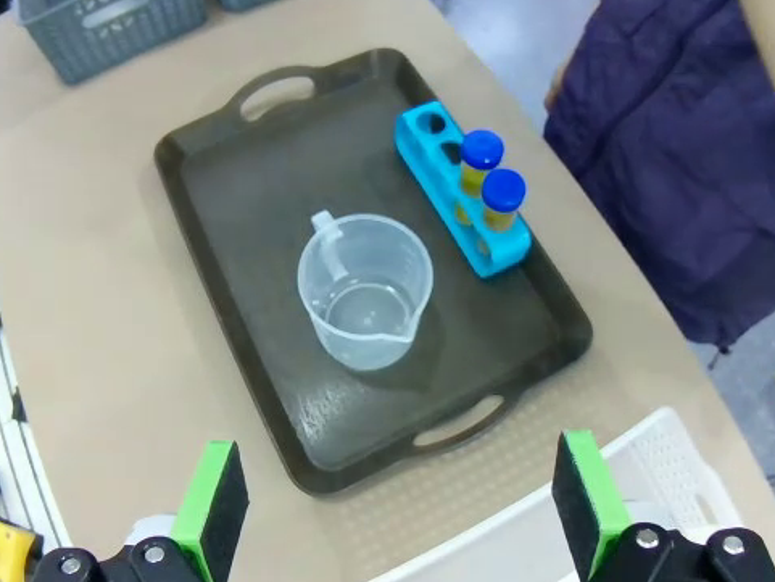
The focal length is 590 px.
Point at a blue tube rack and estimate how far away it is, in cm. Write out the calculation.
Position in the image: (427, 134)
Edge pixels: (412, 109), (512, 266)
Span in the image = sqrt((512 - 412)^2 + (266 - 109)^2) = 186 px
Real span ≈ 17.4 cm
Depth = focal length * real span / span in the image = 590 * 17.4 / 186 = 55.2 cm
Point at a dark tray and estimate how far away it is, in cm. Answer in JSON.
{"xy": [245, 182], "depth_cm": 56.8}
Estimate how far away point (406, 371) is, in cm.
50.0
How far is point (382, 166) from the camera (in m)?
0.577
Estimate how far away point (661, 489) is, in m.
0.445
